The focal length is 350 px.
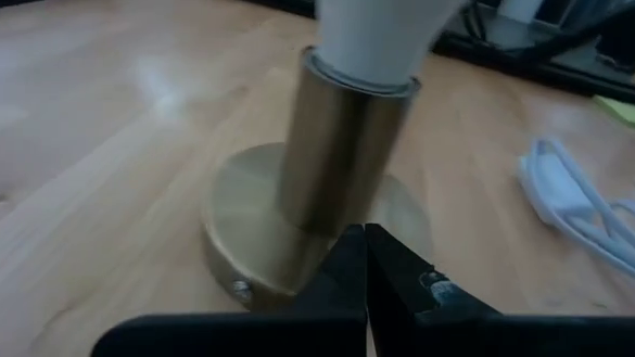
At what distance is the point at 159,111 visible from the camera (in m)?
0.22

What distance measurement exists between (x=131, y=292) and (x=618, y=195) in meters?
0.33

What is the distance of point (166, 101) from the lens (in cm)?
22.6

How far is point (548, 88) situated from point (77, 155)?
52.8cm

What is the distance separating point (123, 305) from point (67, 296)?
18 millimetres

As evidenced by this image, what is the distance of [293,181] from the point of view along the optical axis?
14.1 centimetres

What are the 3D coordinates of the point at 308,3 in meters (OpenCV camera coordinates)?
(-0.011, -0.232, 0.466)

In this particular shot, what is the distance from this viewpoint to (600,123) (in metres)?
0.39

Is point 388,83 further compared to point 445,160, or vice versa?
point 445,160

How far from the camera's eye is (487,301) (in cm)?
15.2

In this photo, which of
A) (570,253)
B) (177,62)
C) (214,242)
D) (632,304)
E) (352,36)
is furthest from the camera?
(177,62)

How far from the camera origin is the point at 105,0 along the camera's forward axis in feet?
1.15

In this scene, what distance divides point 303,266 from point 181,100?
0.15m

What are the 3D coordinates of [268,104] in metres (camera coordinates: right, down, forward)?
(-0.034, -0.052, 0.251)

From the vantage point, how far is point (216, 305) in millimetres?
126

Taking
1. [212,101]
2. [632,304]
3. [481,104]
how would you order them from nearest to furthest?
[632,304], [212,101], [481,104]

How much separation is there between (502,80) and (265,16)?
0.31 meters

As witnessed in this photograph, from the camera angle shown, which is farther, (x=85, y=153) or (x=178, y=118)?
(x=178, y=118)

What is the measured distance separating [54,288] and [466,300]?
12.9cm

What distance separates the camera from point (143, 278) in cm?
12.8

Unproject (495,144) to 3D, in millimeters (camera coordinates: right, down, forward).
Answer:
(147, -28, 283)

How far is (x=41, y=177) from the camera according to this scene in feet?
0.51

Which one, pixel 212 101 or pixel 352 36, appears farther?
pixel 212 101
